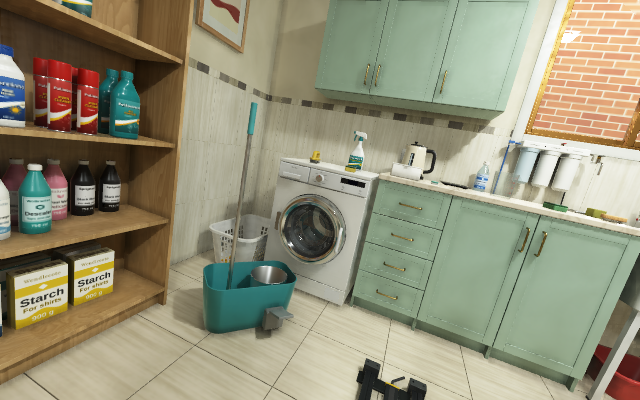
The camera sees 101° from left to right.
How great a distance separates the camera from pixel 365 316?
5.421ft

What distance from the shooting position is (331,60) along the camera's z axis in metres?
1.831

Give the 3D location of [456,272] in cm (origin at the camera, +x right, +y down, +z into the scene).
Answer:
(75.5, 40.1, 146.9)

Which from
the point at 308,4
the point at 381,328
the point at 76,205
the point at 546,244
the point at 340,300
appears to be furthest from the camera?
the point at 308,4

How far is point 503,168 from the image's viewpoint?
71.11 inches

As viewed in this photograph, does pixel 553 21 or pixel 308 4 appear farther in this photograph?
pixel 308 4

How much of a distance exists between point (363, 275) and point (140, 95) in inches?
60.64

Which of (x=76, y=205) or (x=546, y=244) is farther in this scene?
(x=546, y=244)

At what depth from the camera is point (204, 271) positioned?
4.370 ft

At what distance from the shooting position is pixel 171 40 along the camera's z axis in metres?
1.177

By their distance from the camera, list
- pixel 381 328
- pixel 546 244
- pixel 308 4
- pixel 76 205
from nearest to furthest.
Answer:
pixel 76 205, pixel 546 244, pixel 381 328, pixel 308 4

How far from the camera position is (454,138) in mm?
1887

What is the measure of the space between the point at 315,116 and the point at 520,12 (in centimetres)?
140.9

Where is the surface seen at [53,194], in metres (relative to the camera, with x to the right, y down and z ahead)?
(-1.033, -0.021, 1.029)

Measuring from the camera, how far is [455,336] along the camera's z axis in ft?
5.123

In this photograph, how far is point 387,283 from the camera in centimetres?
160.5

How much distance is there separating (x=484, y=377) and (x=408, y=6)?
2124mm

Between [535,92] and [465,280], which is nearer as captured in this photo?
[465,280]

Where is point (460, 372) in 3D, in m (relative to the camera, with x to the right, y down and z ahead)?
(0.710, 0.871, 1.341)

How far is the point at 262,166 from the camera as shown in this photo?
245.4cm

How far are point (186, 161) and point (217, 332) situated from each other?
3.426 feet

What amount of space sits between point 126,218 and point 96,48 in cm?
72.9

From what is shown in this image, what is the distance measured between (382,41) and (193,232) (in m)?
1.822
